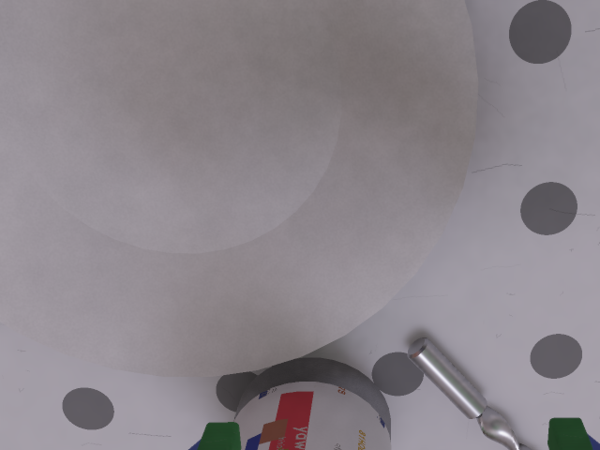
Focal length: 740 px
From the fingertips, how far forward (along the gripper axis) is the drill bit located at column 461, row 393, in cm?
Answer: 8.0 centimetres or so.
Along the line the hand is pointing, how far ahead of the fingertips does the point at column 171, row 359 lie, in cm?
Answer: Close to 7.3 centimetres.
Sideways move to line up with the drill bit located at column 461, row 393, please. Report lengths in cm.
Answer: Close to 2.4 centimetres to the right.
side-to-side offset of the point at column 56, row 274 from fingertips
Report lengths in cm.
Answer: 10.8 centimetres to the left to line up with the point at column 56, row 274.
